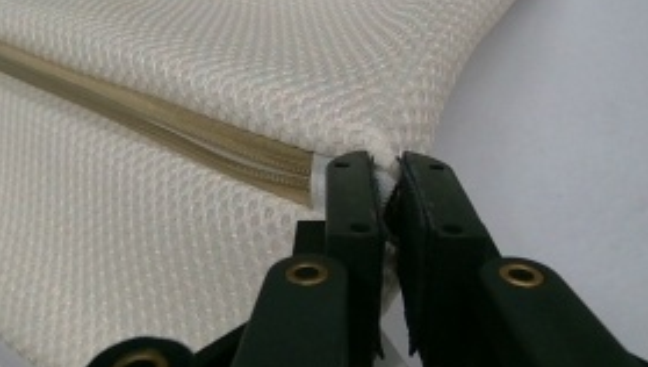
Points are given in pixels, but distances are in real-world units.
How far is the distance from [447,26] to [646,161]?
0.091m

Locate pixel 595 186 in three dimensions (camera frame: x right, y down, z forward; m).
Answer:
(0.095, 0.001, 0.172)

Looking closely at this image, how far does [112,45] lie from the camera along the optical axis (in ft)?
0.510

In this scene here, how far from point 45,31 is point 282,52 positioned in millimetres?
84

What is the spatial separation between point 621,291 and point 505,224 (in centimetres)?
3.9

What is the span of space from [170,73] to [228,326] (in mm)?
71

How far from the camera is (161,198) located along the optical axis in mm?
132

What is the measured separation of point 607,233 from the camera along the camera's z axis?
0.162 meters

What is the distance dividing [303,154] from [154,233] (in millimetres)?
44

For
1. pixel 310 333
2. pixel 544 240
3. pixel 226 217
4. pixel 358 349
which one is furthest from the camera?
pixel 544 240

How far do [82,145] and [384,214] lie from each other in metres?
0.107

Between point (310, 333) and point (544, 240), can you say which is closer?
point (310, 333)

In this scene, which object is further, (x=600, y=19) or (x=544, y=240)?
(x=600, y=19)

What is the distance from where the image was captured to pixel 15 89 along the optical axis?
0.183m

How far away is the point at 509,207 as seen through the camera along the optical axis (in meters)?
0.170

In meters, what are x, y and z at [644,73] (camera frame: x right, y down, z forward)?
(0.130, -0.045, 0.198)

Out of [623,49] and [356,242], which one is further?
[623,49]

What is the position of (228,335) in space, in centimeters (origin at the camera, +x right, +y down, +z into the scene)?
(-1.3, 2.1, 7.0)

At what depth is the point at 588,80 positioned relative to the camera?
199 mm

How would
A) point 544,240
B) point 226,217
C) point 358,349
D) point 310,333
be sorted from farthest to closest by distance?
point 544,240
point 226,217
point 358,349
point 310,333

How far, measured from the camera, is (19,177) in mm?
166

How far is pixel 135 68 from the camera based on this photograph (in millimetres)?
148

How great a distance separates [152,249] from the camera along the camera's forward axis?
12.7 cm
